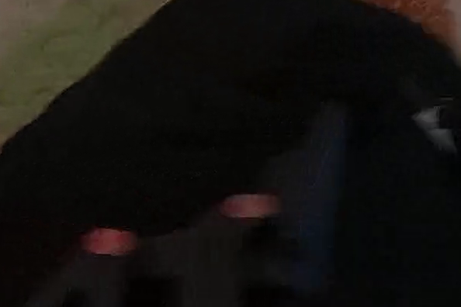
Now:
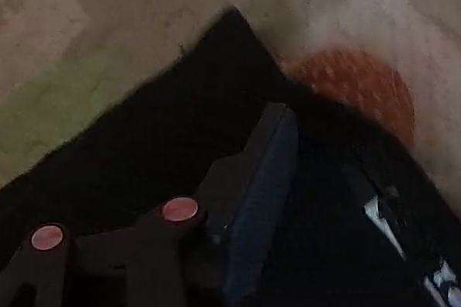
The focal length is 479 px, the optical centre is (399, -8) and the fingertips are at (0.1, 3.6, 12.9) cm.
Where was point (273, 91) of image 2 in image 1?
[303, 10]
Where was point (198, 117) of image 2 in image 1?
[222, 34]
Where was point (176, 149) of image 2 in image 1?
[191, 69]
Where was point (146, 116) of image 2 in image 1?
[163, 42]
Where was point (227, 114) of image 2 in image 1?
[251, 33]
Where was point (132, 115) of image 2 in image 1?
[147, 43]
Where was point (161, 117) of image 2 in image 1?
[181, 40]
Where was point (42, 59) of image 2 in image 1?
[44, 5]
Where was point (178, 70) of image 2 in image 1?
out of view
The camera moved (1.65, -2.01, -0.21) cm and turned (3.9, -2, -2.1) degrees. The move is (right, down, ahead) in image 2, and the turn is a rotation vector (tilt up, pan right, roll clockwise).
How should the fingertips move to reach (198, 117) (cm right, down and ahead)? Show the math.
Same point in image 1: (222, 34)
Lens distortion: too large to triangulate
Depth ~ 14.5 cm
Right of the camera ~ -6.6 cm
Down from the camera ~ 4.1 cm
From the fingertips = (right, down, depth) - fingertips = (-6.6, 4.1, 14.5) - (0.1, 3.6, 12.9) = (-6.7, 0.5, 1.6) cm
Between the fingers? no
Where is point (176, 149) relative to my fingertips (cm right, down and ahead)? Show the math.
Same point in image 1: (191, 69)
Lens distortion: too large to triangulate
Depth ~ 14.1 cm
Right of the camera ~ -7.4 cm
Down from the camera ~ 5.2 cm
From the fingertips = (right, down, depth) - fingertips = (-7.4, 5.2, 14.1) - (0.1, 3.6, 12.9) = (-7.5, 1.6, 1.2) cm
Between the fingers? no
